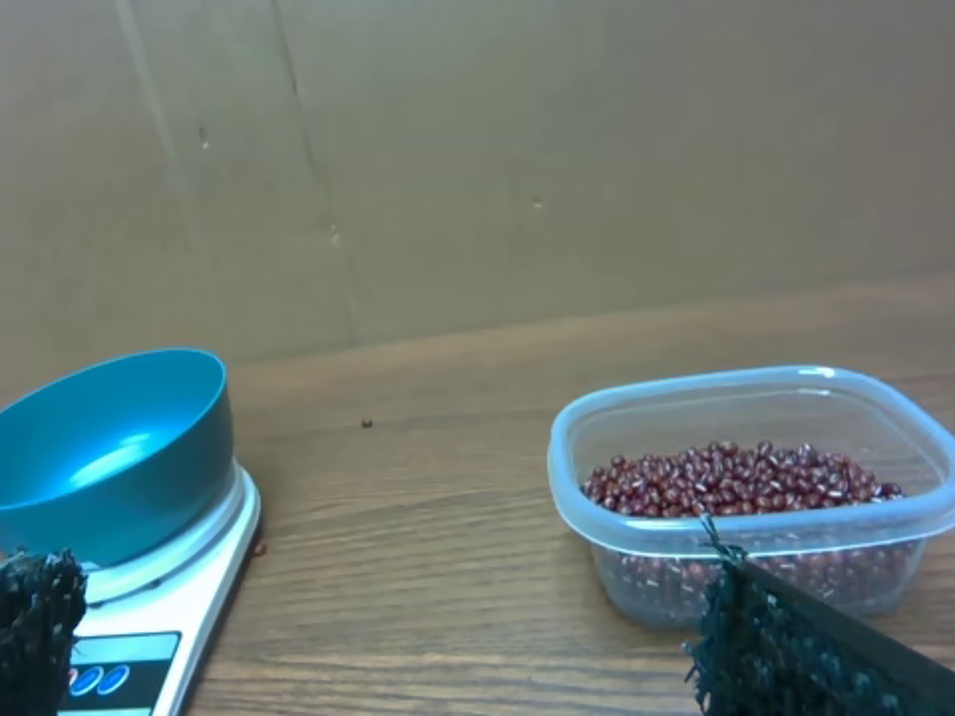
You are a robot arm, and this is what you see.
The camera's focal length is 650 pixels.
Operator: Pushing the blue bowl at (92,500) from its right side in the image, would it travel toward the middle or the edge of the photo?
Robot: The edge
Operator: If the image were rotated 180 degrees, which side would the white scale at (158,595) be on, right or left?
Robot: Right
